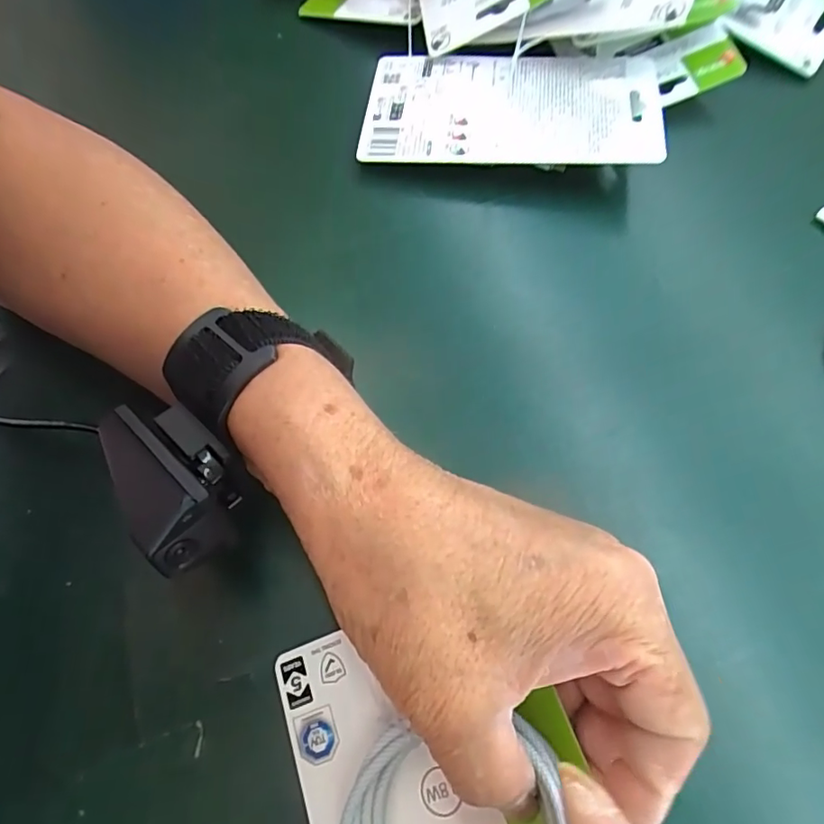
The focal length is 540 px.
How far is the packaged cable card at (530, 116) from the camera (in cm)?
32.5
